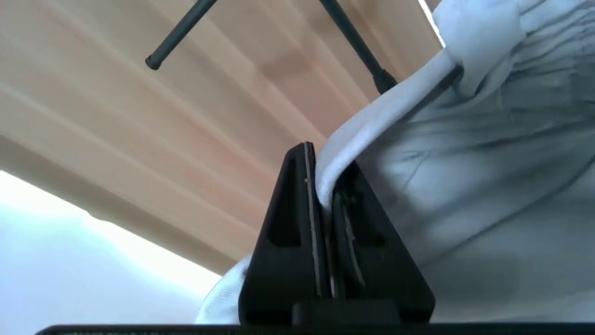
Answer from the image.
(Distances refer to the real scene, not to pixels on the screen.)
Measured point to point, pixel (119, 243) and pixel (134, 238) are 6 centimetres apart.
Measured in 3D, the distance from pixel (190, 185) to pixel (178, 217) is 20 centimetres.
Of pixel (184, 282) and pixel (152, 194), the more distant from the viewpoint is pixel (184, 282).
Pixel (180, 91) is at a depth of 79 centimetres.
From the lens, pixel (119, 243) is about 120 centimetres away.
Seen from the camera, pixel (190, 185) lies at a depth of 105 centimetres.
